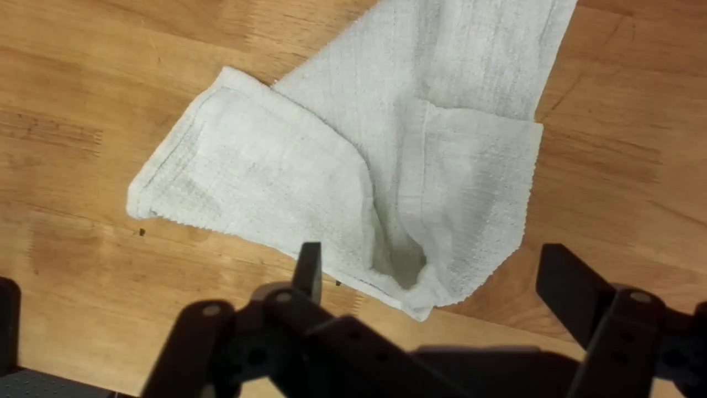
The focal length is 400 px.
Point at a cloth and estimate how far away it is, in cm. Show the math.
Position in the image: (369, 156)
Endpoints: (203, 93), (533, 168)
Size in pixels = √((533 - 203)² + (168 - 93)²) = 338 px
True size ≈ 22.5 cm
Distance = focal length · true size / size in pixels = 400 · 22.5 / 338 = 26.6 cm
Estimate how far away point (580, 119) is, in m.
0.277
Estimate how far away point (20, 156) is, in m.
0.314
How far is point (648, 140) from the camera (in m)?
0.277
